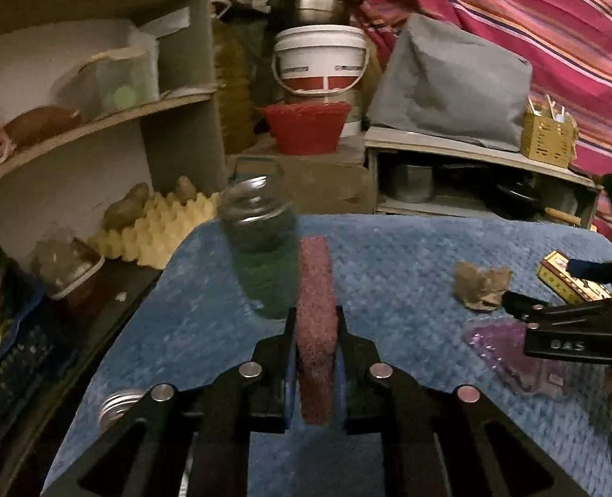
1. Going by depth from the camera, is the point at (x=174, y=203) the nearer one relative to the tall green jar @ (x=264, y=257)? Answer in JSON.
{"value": false}
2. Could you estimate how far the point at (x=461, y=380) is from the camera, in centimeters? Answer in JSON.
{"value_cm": 17.8}
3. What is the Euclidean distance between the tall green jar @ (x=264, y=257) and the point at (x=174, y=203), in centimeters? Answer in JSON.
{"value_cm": 57.0}
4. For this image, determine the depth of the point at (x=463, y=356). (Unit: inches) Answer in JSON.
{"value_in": 7.7}
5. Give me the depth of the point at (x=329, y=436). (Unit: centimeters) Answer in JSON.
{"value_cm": 15.9}
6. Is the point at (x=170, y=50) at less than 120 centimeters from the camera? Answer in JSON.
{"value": true}
